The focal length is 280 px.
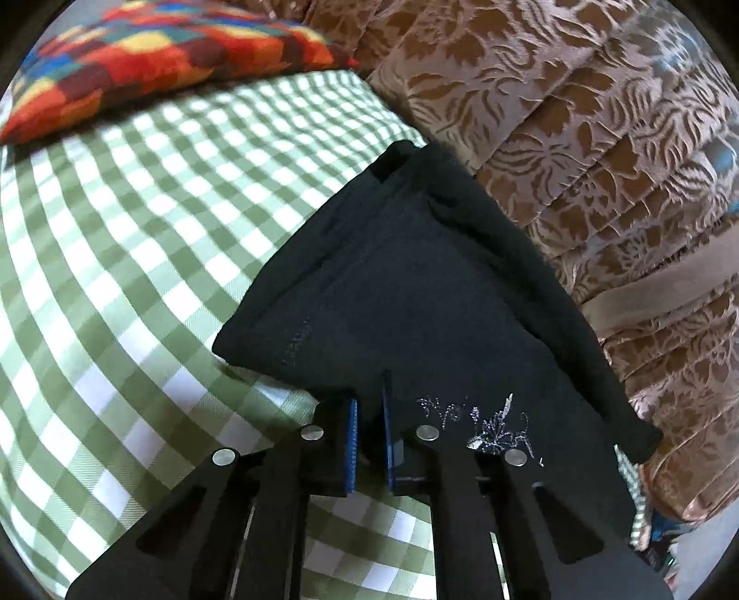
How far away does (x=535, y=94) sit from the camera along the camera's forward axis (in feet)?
0.751

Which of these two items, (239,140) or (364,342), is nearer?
(364,342)

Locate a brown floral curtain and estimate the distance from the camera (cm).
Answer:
(578, 139), 23.9 cm

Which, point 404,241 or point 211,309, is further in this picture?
point 404,241

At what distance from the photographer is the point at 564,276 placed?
40.3cm

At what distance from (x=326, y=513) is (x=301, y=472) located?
54 millimetres

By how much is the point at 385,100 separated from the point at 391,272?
34.4cm

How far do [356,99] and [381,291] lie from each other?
11.69 inches

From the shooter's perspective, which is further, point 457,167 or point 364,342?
point 457,167

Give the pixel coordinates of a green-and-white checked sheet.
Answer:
(116, 240)

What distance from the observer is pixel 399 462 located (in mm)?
68

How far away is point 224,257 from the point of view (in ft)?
0.426

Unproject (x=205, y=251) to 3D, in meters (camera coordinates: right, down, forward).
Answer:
(-0.083, -0.029, 0.124)

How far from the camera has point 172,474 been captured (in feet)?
0.241

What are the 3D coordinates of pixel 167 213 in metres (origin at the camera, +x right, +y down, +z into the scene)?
(-0.108, -0.051, 0.118)

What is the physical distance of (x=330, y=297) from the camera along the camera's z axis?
0.475ft

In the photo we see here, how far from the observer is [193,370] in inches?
3.87

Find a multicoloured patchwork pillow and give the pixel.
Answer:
(139, 60)

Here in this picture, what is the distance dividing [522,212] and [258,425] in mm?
428

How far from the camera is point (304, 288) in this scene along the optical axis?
0.141m
